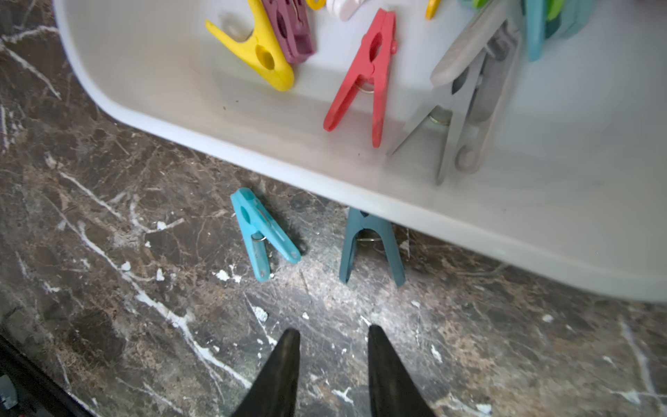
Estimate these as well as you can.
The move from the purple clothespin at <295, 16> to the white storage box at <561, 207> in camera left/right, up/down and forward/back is 0.111 meters right, 0.089 meters down and 0.022 meters back.
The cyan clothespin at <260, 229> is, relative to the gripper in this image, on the left.
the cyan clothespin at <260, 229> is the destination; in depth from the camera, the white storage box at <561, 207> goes farther
